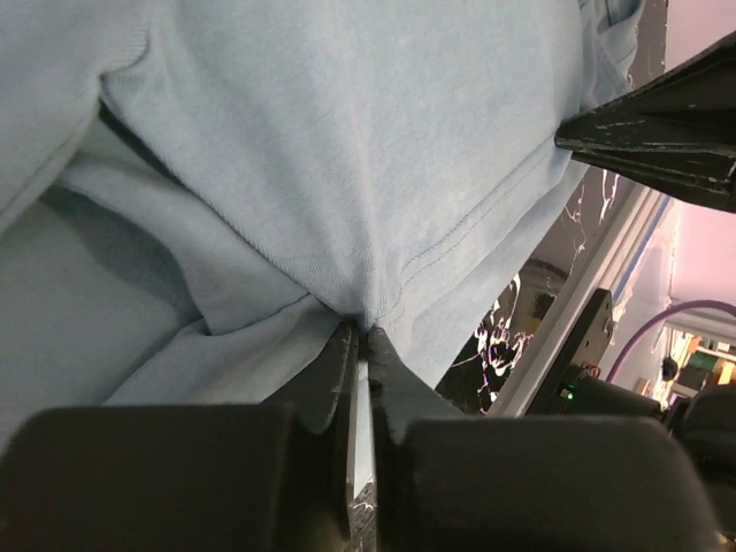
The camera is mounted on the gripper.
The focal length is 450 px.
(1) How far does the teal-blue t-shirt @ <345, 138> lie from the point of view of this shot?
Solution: 12.1cm
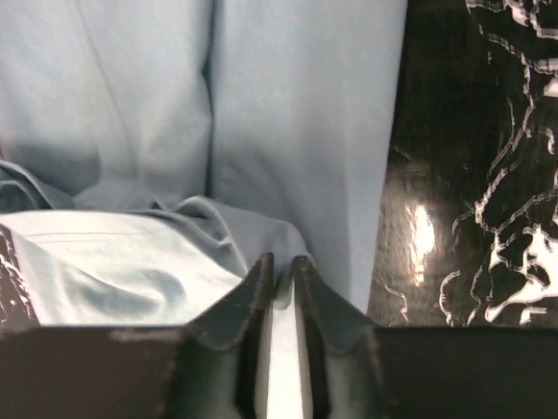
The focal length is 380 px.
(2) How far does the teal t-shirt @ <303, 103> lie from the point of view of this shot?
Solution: 18.0cm
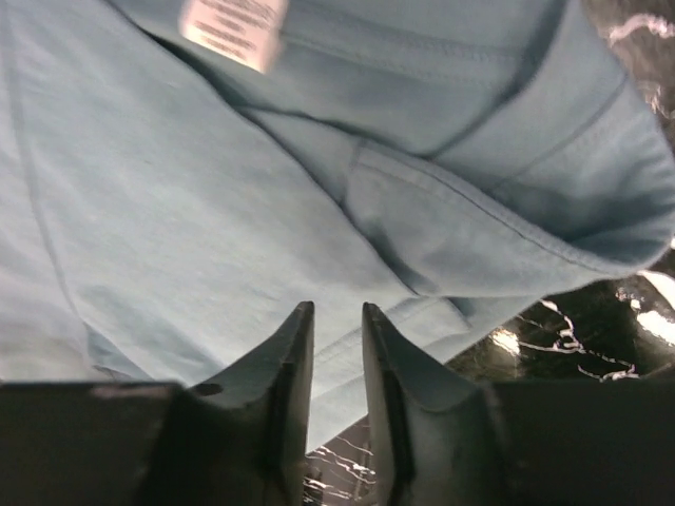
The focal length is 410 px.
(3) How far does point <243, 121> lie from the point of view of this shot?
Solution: 14.0cm
